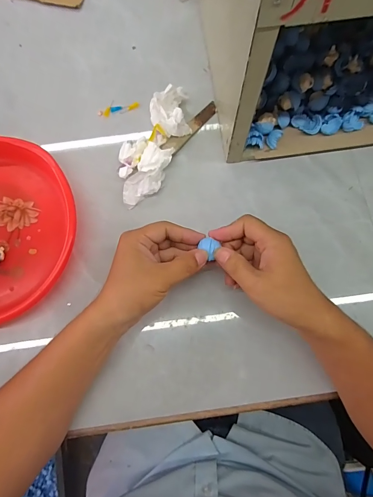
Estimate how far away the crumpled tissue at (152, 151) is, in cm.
45.6
